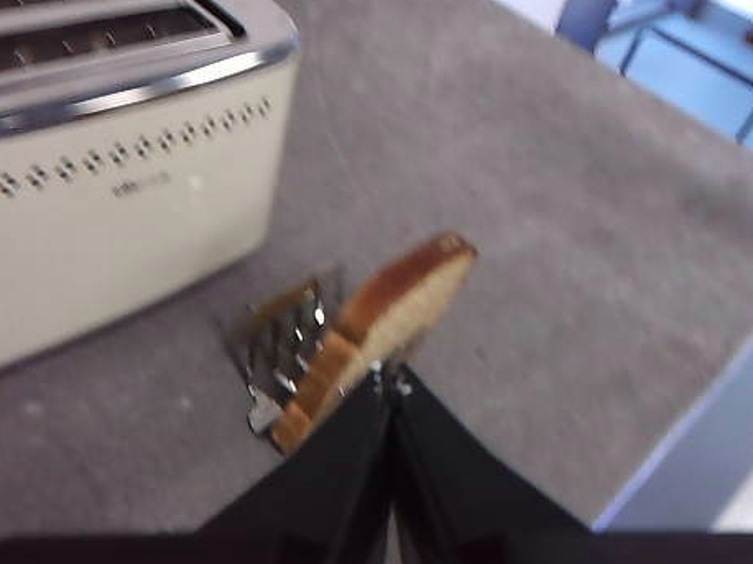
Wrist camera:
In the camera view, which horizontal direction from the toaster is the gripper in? right
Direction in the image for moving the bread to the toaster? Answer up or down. up
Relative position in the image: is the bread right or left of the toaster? right
